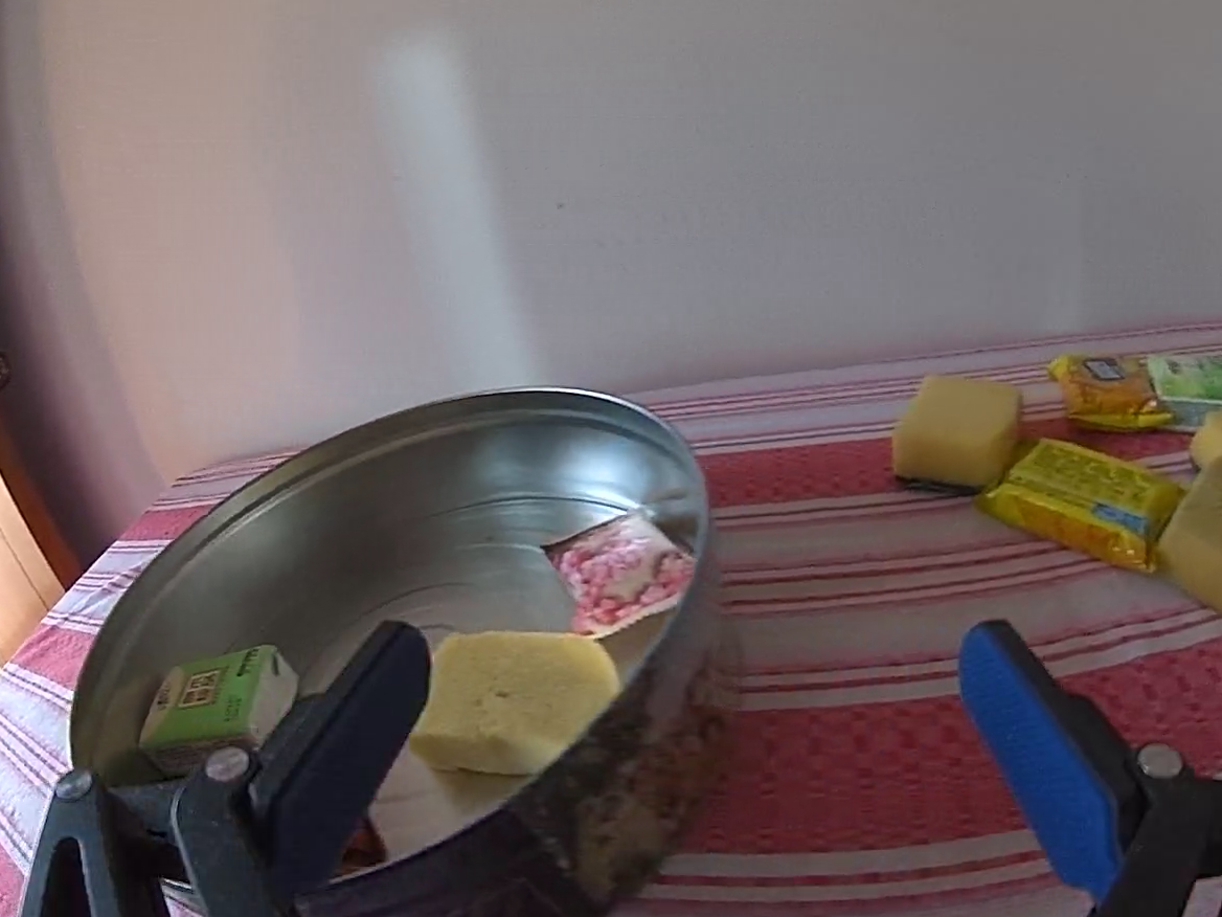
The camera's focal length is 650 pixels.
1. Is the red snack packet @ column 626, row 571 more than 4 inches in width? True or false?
False.
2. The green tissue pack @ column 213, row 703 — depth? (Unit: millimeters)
Around 173 millimeters.
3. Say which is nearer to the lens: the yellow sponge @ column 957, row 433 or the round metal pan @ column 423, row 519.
The yellow sponge.
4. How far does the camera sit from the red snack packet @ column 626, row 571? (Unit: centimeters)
Around 22.6 centimeters.
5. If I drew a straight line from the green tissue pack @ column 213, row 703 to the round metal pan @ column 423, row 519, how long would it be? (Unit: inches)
Around 5.7 inches.
